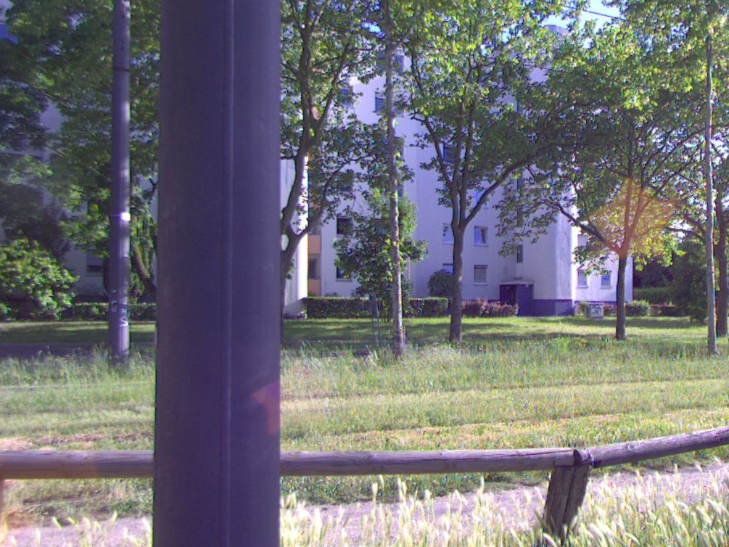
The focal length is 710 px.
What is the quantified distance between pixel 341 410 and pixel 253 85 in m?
6.74

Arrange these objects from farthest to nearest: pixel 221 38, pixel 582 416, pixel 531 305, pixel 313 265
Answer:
1. pixel 531 305
2. pixel 313 265
3. pixel 582 416
4. pixel 221 38

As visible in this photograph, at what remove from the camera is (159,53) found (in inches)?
75.6

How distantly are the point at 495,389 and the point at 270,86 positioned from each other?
29.4 ft

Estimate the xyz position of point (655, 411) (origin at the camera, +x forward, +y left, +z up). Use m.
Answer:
(8.25, -3.55, -1.63)

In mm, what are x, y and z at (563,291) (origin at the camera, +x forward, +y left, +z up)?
(50402, -14419, -1224)

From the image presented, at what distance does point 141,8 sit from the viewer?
2.00 meters

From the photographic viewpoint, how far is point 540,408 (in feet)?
28.2

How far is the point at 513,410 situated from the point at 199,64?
7255 mm

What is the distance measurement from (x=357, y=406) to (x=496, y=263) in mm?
45574

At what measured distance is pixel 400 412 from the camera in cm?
835

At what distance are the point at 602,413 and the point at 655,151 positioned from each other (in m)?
23.5

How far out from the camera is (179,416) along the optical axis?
26.1ft

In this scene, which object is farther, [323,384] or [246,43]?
[323,384]

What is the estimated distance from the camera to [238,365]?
45.6 ft

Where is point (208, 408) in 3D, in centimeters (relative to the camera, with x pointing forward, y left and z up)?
(837, 168, -145)

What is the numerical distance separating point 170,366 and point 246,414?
18.9ft

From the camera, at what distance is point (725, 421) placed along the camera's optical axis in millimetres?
6817

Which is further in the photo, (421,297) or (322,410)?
(421,297)

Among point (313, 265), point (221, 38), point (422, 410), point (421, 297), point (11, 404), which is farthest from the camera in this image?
point (313, 265)

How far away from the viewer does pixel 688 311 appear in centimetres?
4617

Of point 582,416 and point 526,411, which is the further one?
point 526,411

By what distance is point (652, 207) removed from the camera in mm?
33967
